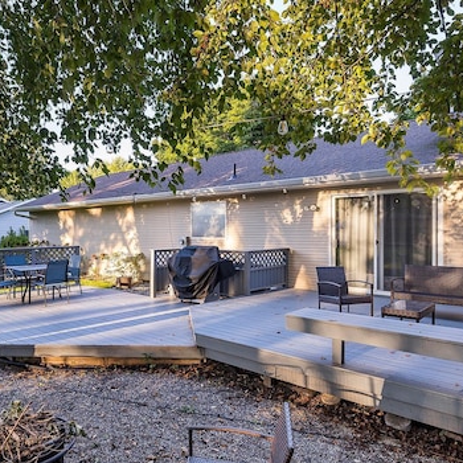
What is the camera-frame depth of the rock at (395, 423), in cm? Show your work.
Edge pixels: (383, 419), (411, 427)
True span parallel to the image plane ≈ 23.8 cm
Span in the image = √((411 − 383)² + (427 − 419)²) = 29 px
Focal length ≈ 440 px
Depth = focal length × true span / span in the image = 440 × 23.8 / 29 = 361.1 cm
